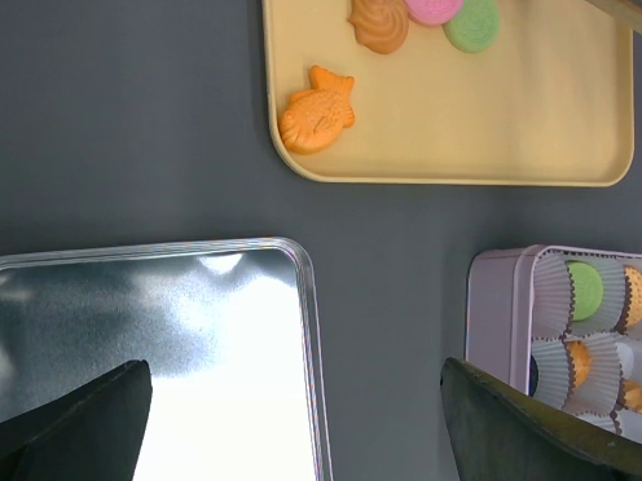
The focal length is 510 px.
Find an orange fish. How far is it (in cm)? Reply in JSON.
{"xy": [317, 113], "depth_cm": 29.4}
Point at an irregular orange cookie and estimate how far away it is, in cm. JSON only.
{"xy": [378, 18], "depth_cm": 31.2}
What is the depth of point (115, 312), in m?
0.275
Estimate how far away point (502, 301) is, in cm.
33.1
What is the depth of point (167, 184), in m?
0.283
